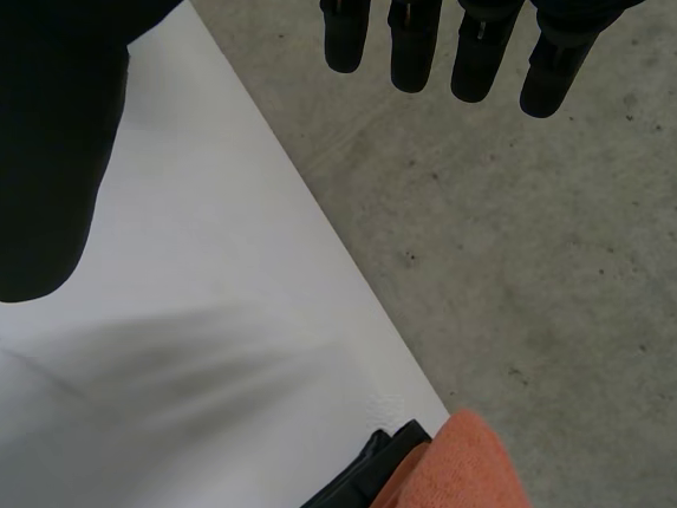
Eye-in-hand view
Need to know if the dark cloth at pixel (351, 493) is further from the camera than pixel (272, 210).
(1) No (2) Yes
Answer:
(1)
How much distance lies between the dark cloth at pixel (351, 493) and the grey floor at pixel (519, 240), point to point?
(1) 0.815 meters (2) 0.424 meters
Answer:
(2)
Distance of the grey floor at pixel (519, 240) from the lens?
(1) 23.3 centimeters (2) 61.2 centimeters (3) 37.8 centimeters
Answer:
(2)
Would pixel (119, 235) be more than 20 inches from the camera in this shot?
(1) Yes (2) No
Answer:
(2)
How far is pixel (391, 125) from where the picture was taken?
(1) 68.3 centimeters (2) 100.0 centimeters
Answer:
(1)
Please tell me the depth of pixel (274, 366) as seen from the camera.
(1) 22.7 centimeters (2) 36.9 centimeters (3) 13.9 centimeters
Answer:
(2)
